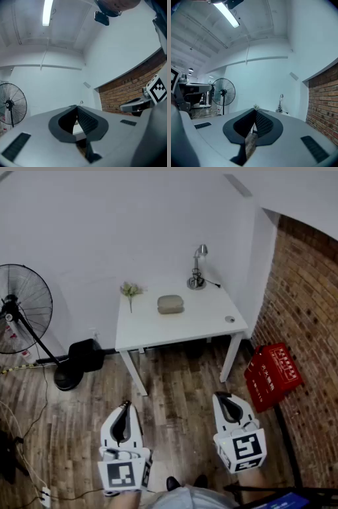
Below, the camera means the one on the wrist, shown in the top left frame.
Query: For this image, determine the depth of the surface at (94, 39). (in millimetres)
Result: 1248 millimetres
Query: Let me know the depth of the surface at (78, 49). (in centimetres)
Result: 182.2 centimetres
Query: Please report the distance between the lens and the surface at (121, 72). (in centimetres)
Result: 71.6 centimetres
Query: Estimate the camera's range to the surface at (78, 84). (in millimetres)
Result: 1342 millimetres
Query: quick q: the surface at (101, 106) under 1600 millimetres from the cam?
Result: Yes
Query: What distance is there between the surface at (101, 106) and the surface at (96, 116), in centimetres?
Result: 133.1 centimetres
